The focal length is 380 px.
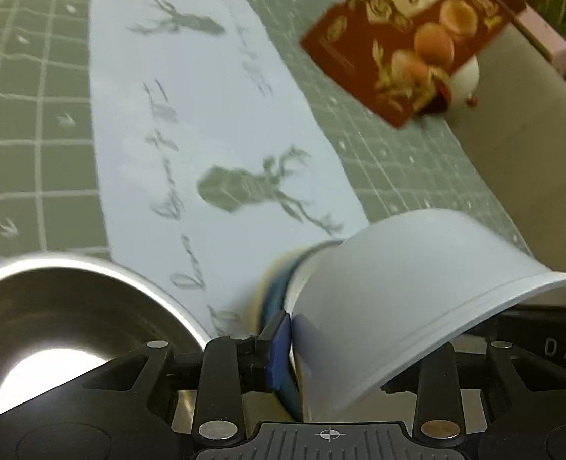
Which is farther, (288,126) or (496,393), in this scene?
(288,126)

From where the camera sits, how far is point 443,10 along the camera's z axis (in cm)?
53.5

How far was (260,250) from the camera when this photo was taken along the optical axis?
1.071 feet

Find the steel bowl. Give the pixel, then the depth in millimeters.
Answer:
[50, 350], 184 millimeters

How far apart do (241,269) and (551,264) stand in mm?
770

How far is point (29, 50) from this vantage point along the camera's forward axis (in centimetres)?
27.7

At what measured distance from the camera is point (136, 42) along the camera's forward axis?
381 millimetres

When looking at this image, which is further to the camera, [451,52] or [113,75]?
[451,52]

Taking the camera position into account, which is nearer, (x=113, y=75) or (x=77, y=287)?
(x=77, y=287)

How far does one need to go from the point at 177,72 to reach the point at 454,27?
0.483m

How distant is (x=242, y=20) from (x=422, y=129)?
1.468 ft

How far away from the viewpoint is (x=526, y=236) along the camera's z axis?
0.758m

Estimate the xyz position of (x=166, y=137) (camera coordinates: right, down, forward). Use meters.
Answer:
(-0.109, -0.085, 0.333)

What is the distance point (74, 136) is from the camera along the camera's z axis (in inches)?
10.74

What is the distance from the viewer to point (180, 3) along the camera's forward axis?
18.89 inches

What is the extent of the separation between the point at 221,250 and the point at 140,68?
0.733 ft

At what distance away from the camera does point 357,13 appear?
22.50 inches

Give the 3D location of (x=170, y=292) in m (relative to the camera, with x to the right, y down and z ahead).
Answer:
(-0.081, 0.044, 0.260)
